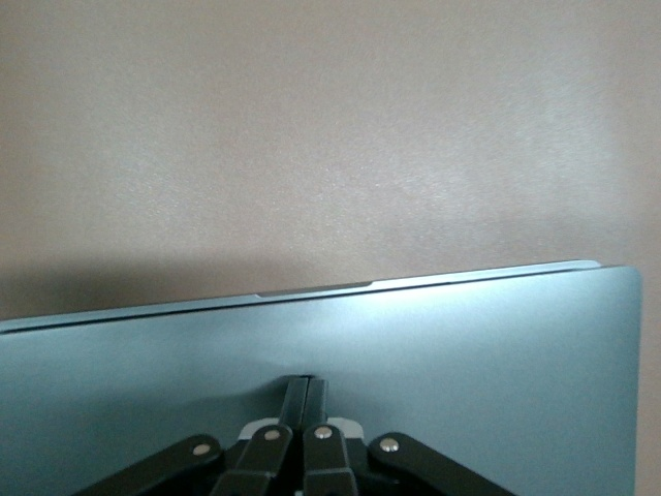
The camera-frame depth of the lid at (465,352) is 18 centimetres.
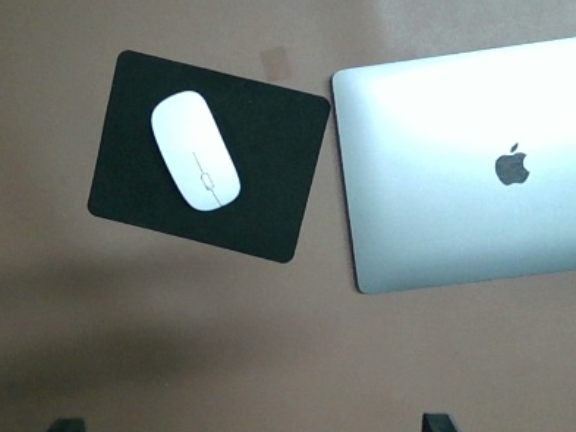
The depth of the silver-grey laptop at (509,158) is 52 centimetres.
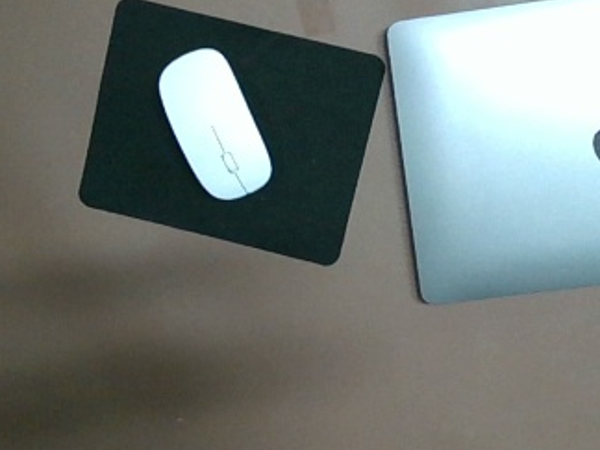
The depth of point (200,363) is 57 centimetres.
